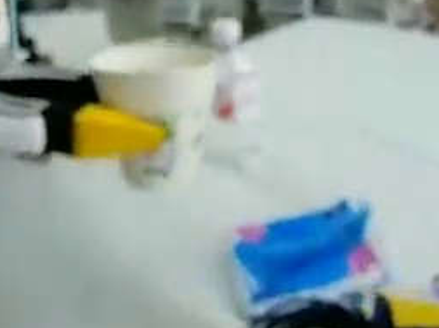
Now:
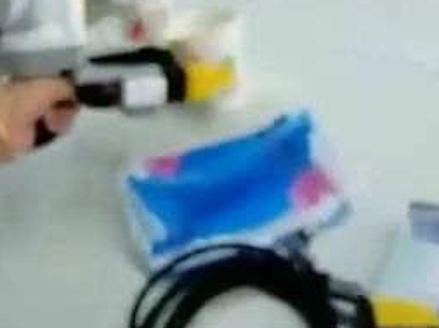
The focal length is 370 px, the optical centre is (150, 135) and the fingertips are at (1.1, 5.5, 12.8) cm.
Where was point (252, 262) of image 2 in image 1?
[321, 312]
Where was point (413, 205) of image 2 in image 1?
[436, 278]
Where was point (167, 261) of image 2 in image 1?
[261, 308]
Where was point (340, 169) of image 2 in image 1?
[383, 247]
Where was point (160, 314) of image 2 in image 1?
out of view
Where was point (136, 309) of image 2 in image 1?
out of view
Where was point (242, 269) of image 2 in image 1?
[314, 317]
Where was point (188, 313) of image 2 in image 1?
out of view
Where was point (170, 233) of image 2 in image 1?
[261, 286]
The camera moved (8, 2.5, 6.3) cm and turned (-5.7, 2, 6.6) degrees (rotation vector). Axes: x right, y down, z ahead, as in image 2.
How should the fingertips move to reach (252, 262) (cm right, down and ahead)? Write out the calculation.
In image 1: (321, 312)
Lens distortion: too large to triangulate
Depth by eye: about 18.8 cm
Right of the camera: about 5.5 cm
Down from the camera: about 7.0 cm
Offset = (right, down, depth) - fingertips = (5.5, 7.0, 18.8) - (1.1, 5.5, 12.8) = (4.4, 1.5, 6.0) cm
Would closing now pinch that exact spot? no
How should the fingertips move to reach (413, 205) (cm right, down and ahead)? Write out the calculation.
In image 1: (436, 278)
Lens distortion: too large to triangulate
Depth by eye: about 17.3 cm
Right of the camera: about 15.3 cm
Down from the camera: about 4.1 cm
Offset = (right, down, depth) - fingertips = (15.3, 4.1, 17.3) - (1.1, 5.5, 12.8) = (14.2, -1.4, 4.5) cm
Would closing now pinch that exact spot? no
